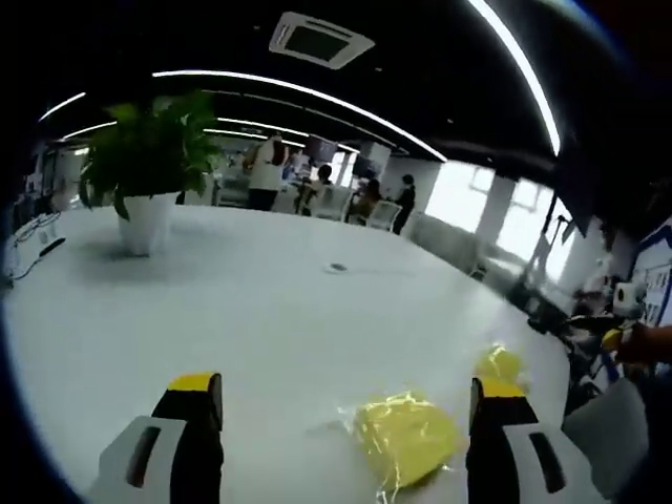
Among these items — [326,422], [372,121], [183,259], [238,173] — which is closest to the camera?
[326,422]

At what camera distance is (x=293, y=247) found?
1.943 ft

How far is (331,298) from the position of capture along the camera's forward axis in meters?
0.402

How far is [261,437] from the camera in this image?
14.2cm

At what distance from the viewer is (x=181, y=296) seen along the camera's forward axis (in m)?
0.263

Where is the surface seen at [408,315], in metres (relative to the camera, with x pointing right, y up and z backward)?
(0.121, -0.081, -0.422)

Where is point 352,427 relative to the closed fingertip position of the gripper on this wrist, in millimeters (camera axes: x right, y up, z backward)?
(7, -98, -54)

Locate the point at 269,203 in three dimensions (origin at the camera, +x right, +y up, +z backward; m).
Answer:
(-0.943, 0.861, -2.481)

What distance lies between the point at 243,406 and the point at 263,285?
0.239m

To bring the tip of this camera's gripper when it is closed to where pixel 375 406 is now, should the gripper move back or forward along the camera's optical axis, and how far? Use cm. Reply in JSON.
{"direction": "forward", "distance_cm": 4.2}

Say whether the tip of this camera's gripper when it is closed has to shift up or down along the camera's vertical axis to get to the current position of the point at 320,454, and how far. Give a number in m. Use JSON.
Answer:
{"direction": "down", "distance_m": 0.104}

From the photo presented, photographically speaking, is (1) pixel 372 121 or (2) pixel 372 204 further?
(1) pixel 372 121

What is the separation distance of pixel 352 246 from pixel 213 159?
1.715 feet

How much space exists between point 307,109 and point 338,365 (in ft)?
18.092

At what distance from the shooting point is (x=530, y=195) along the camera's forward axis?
324.6 centimetres

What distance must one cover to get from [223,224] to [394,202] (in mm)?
3209

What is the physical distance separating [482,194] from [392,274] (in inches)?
196.12

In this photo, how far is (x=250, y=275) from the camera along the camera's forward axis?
1.266 ft

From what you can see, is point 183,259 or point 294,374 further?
point 183,259

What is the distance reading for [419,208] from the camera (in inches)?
212.74

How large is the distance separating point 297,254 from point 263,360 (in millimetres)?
360

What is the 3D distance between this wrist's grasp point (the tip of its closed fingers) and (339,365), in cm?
14.4

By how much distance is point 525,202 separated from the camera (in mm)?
3368

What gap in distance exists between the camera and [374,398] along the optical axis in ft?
0.722

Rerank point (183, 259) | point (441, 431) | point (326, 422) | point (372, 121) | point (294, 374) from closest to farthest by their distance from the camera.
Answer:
point (441, 431), point (326, 422), point (294, 374), point (183, 259), point (372, 121)

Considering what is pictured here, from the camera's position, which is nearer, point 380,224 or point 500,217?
point 380,224

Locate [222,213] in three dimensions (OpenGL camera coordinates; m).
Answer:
(-0.468, 0.227, -0.715)
